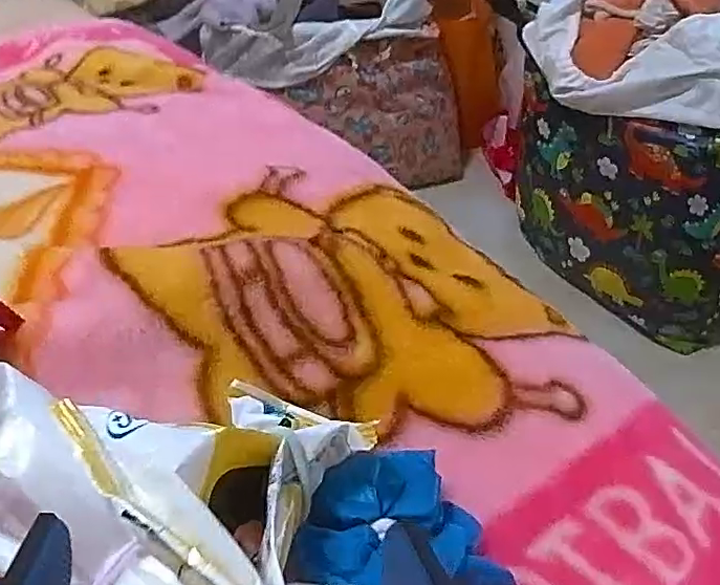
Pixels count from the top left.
the point at column 265, row 56 range from camera = 1155 mm
the dinosaur-print hamper @ column 652, row 207 distance to camera = 963 mm
real distance the yellow-white packet @ column 191, row 521 to the bed @ column 92, row 179 = 308 mm
farthest of the bed @ column 92, row 179 and the point at column 33, row 442 = the bed @ column 92, row 179
camera depth of the yellow-white packet @ column 191, row 521 = 118 mm
the point at column 644, row 231 rearward offset from the point at column 278, row 211 = 657 mm
depth at the point at column 308, row 58 = 1157 mm
